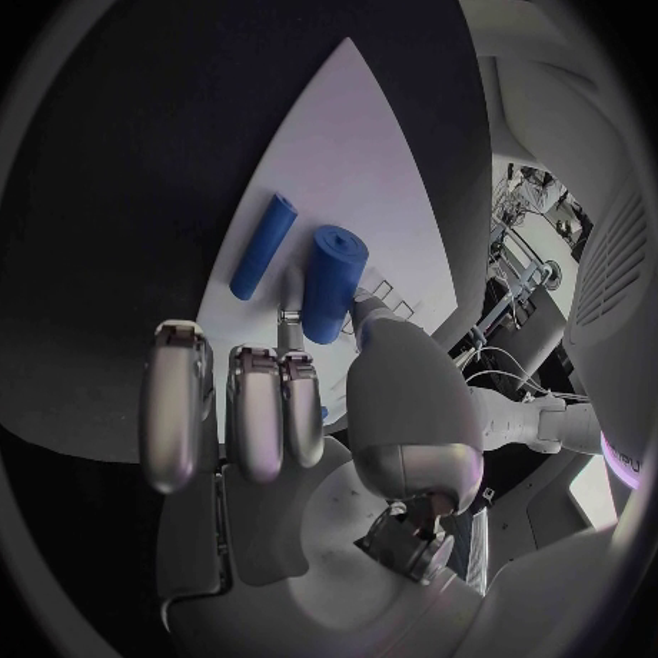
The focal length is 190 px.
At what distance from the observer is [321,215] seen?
10.7 centimetres

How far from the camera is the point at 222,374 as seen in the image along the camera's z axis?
0.512 ft

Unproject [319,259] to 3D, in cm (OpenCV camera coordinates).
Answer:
(-0.5, -3.1, 10.4)

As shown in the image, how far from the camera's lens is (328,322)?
12.4 cm

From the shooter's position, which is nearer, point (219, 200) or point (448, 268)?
point (219, 200)

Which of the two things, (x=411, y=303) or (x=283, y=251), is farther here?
(x=411, y=303)

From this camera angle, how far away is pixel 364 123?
0.08 m

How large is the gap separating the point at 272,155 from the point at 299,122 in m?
0.02

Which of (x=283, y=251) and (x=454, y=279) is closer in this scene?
(x=283, y=251)

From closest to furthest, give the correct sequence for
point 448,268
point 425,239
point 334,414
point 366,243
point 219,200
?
point 219,200, point 366,243, point 425,239, point 448,268, point 334,414

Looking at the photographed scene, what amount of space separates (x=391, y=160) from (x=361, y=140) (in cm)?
2.7

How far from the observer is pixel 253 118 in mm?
61

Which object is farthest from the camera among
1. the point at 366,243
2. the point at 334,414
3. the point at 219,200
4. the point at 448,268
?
the point at 334,414

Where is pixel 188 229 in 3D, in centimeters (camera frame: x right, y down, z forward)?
(-7.3, -4.2, 7.9)

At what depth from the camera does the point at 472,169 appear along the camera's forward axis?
0.440 ft

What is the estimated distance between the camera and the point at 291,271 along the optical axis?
0.12 meters

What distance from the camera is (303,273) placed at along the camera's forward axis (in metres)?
0.13

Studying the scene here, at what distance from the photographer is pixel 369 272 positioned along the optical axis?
6.32 inches

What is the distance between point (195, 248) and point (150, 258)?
0.03 metres

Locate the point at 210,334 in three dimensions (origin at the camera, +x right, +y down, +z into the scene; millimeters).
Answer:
(-85, 3, 123)

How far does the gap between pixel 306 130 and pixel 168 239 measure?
0.08 m

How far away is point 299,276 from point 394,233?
0.272ft

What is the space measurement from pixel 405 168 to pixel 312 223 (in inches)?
2.88
